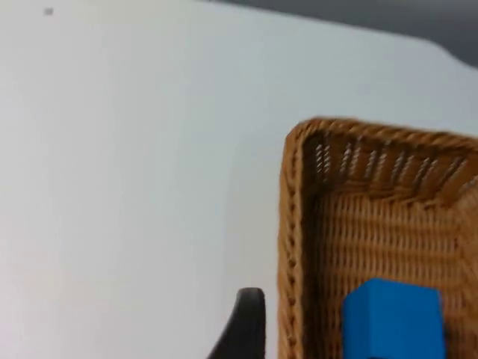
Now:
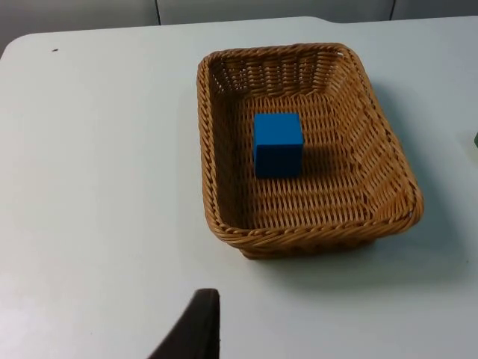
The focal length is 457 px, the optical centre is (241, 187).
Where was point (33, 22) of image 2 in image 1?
out of view
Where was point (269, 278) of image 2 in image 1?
out of view
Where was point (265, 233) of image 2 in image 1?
out of view
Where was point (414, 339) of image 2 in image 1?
out of view
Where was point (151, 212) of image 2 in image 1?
out of view
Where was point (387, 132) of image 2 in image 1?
out of view
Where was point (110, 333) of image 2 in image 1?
out of view
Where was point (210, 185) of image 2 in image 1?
out of view
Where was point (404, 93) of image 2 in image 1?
out of view
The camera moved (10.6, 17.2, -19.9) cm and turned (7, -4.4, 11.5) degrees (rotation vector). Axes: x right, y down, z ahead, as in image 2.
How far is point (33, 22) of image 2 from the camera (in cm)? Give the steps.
Same point in image 1: out of view, so can't triangulate
Depth ≈ 80.0 cm
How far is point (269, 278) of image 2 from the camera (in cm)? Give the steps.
Same point in image 1: out of view, so can't triangulate
Depth ≈ 44.5 cm
